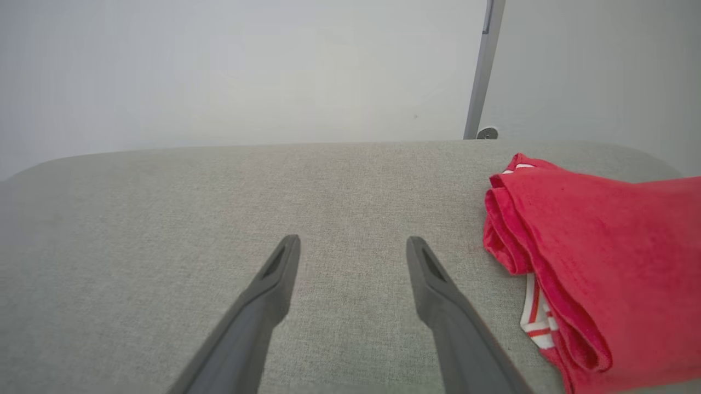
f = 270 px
Question: Is the surface at x=433, y=209 or is the surface at x=536, y=190 the farther one from the camera?
Answer: surface at x=433, y=209

Question: Say the depth of the surface at x=468, y=99. I need it in centimeters. A rough figure will do. Just the number.
Answer: 53

Question: What's the range from the camera to the surface at x=439, y=225 in centimeters? A rough figure will do. Just the number.
Answer: 25

Question: which one is more distant the surface at x=274, y=319 or the surface at x=294, y=226
Answer: surface at x=294, y=226

Question: What depth does the camera see the surface at x=289, y=213 at in centimeters? A rough figure will do. Just the number.
Answer: 28

Question: Estimate the true distance between the surface at x=536, y=190 and the surface at x=468, y=99. I need it in centimeters. A rough figure will do. Just the number.
Answer: 38

